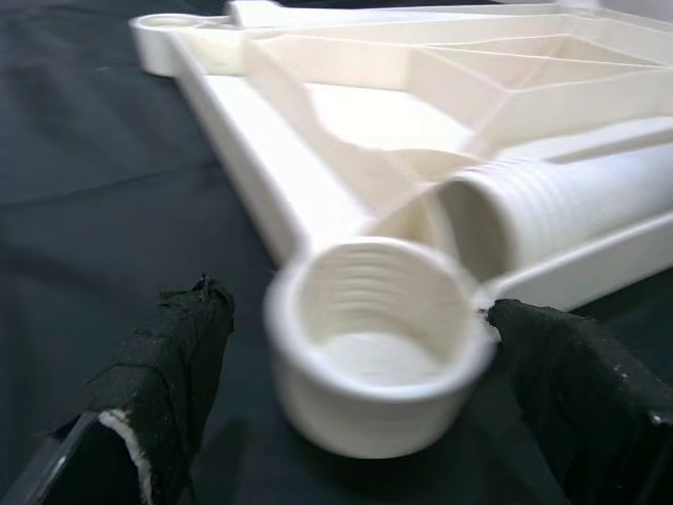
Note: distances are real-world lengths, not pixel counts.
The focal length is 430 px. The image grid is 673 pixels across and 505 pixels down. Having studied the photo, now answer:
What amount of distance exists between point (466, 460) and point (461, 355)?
0.029m

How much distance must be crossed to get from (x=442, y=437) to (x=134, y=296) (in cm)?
11.9

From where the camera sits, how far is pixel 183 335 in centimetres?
7.5

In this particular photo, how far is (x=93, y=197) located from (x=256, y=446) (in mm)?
154

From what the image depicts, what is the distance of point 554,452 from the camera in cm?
7.5

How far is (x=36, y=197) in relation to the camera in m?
0.203

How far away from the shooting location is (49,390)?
0.128 metres

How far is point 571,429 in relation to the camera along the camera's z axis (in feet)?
0.233

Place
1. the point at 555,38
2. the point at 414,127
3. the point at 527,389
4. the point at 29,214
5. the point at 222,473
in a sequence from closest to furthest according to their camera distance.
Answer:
the point at 527,389, the point at 222,473, the point at 29,214, the point at 414,127, the point at 555,38

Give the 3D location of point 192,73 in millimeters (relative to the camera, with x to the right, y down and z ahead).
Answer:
(-90, -113, 266)

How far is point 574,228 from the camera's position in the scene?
13.3 cm

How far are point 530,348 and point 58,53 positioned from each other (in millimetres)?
426

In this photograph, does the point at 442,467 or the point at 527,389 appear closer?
the point at 527,389

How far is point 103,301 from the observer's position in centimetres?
15.7

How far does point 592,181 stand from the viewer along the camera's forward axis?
0.467 feet

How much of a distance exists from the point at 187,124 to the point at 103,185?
0.237ft

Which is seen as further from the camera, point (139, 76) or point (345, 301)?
point (139, 76)

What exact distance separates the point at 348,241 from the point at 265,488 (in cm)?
6.7

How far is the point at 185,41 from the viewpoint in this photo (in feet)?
0.983

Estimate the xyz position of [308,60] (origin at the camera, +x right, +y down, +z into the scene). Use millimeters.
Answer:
(-20, -138, 302)

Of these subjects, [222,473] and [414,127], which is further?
[414,127]

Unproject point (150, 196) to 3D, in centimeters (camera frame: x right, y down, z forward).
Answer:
(-9.1, -2.8, 20.8)

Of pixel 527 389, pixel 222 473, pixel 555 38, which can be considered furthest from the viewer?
pixel 555 38
